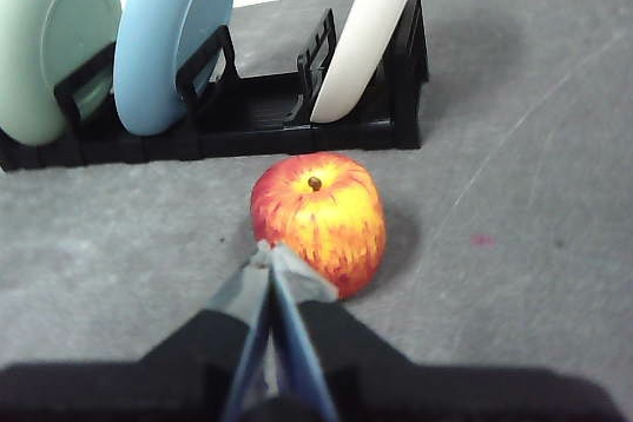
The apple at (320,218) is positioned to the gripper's right.
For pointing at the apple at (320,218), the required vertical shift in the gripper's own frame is down.
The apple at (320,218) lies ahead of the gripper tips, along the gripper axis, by 11 cm.
